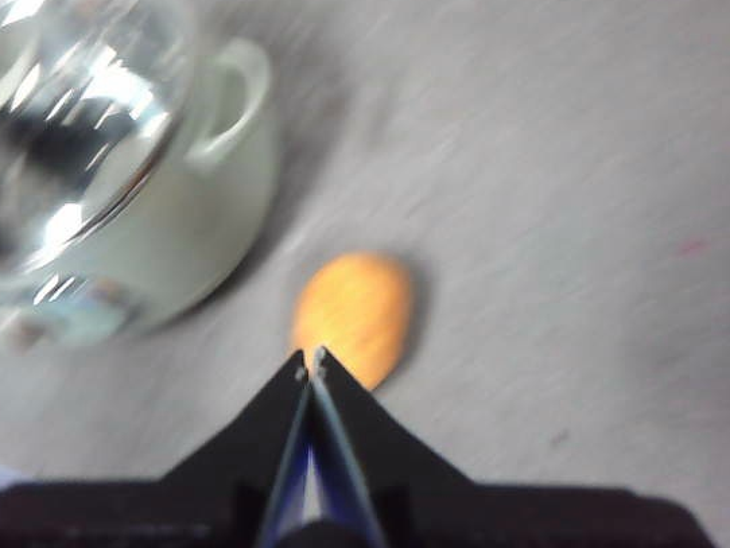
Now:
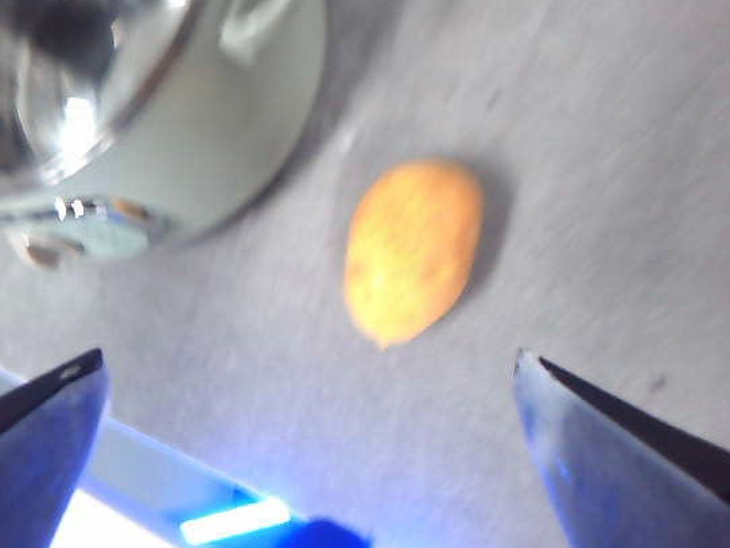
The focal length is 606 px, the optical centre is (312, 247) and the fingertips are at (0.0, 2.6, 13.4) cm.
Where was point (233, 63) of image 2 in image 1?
[197, 177]
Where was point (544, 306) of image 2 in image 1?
[463, 376]
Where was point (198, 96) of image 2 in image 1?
[171, 200]
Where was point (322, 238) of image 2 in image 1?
[274, 326]
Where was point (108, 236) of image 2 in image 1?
[89, 314]
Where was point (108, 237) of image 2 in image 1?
[89, 315]
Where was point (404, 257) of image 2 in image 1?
[343, 328]
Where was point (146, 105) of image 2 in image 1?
[124, 205]
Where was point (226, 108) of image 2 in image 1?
[193, 210]
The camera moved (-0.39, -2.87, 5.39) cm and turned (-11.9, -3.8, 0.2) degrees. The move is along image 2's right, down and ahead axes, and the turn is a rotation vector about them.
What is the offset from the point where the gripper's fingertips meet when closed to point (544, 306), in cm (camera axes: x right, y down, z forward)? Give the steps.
In image 1: (463, 376)
Lens distortion: small
Corrected for the turn = (463, 376) rotated by (11.9, 3.8, -0.2) degrees = (503, 249)
Disparity in y = 249 - 306 = -57 px
Pixels from centre = 249 - 247 = 2 px
Depth = (focal length · move down - pixels from centre · move ahead) / disparity = (606 · (-2.87) - 2 · 5.39) / (-57) = (-1739.22 - 10.78) / (-57) = -1750 / (-57) = 30.7 cm
Right of the camera = (x - centre x) · depth / focal length = (544 - 312) · 30.7 / 606 = 11.8 cm
Down from the camera = (y - centre y) · depth / focal length = (306 - 247) · 30.7 / 606 = 3.0 cm
From the fingertips = (right, down, depth) - fingertips = (11.8, 3.0, 30.7) - (0.0, 2.6, 13.4) = (11.8, 0.4, 17.3) cm
Between the fingers? no
